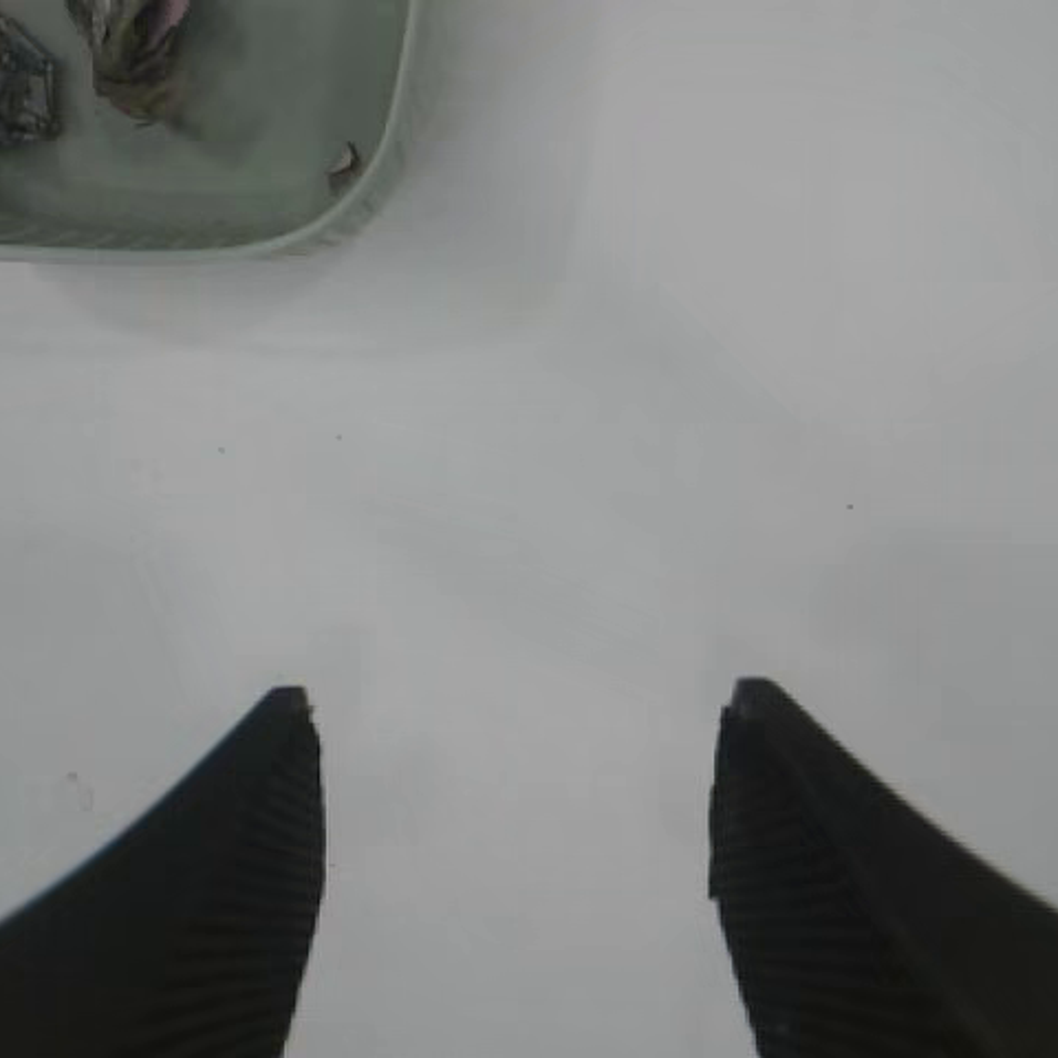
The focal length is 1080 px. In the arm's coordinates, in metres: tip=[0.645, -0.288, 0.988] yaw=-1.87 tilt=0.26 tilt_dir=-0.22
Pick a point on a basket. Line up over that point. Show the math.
Basket: at (294, 78)
Spot straight below the gripper: (513, 464)
Offset right in the picture: about -0.061 m
Offset up in the picture: about 0.108 m
Picture right, in the arm's axes = (cos(yaw), sin(yaw)) = (cos(-1.87), sin(-1.87)) = (-0.295, -0.956)
Picture up, in the arm's axes = (-sin(yaw), cos(yaw)) = (0.956, -0.295)
Move = offset right * picture right + offset up * picture up = -0.061 * (-0.295, -0.956) + 0.108 * (0.956, -0.295) = (0.121, 0.026) m
Target = tip + move = (0.645, -0.288) + (0.121, 0.026) = (0.766, -0.262) m
Length of the move = sqrt(0.121^2 + 0.026^2) = 0.124 m
Lined up to begin with (within 0.02 m)? 0.124 >= 0.02, so no
